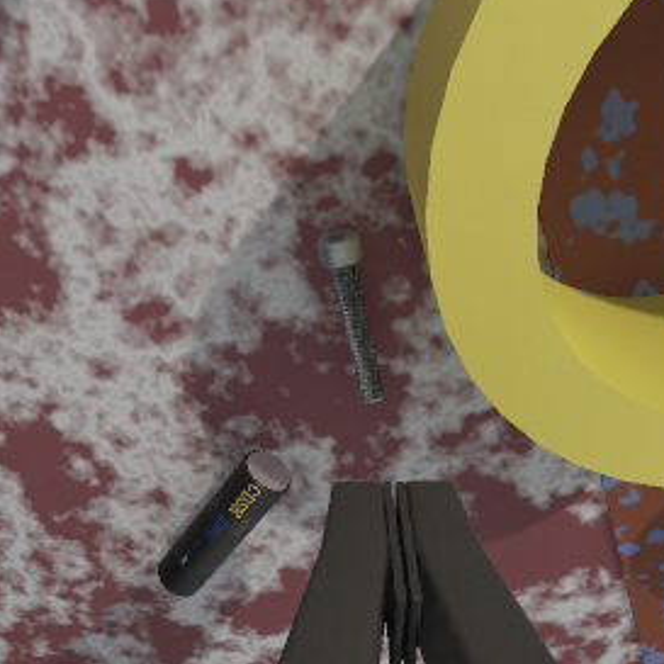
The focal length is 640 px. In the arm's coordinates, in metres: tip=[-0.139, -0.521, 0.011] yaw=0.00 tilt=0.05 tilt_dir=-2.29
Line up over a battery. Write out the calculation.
Battery: pixel (224, 521)
Going straight down, the gripper lands at: (382, 377)
Error right in the image ≈ -0.041 m
Error up in the image ≈ -0.036 m
Image right, in the arm's axes = (cos(yaw), sin(yaw)) = (cos(0.00), sin(0.00)) = (1.000, 0.000)
Image up, in the arm's axes = (-sin(yaw), cos(yaw)) = (0.000, 1.000)
Move = error right × image right + error up × image up = -0.041 × (1.000, 0.000) + (-0.036) × (0.000, 1.000) = (-0.041, -0.036) m
Goal = tip + move = (-0.139, -0.521) + (-0.041, -0.036) = (-0.180, -0.557) m
Length of the move = √((-0.041)² + (-0.036)²) = 0.055 m
Lined up before the move (within 0.02 m)? 0.055 ≥ 0.02, so no
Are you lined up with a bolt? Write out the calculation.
Bolt: pixel (349, 288)
Going straight down, the gripper lands at: (382, 377)
Error right in the image ≈ -0.008 m
Error up in the image ≈ 0.028 m
Image right, in the arm's axes = (cos(yaw), sin(yaw)) = (cos(0.00), sin(0.00)) = (1.000, 0.000)
Image up, in the arm's axes = (-sin(yaw), cos(yaw)) = (0.000, 1.000)
Move = error right × image right + error up × image up = -0.008 × (1.000, 0.000) + 0.028 × (0.000, 1.000) = (-0.008, 0.028) m
Goal = tip + move = (-0.139, -0.521) + (-0.008, 0.028) = (-0.147, -0.493) m
Length of the move = √((-0.008)² + 0.028²) = 0.029 m
Lined up (within 0.02 m)? 0.029 ≥ 0.02, so no
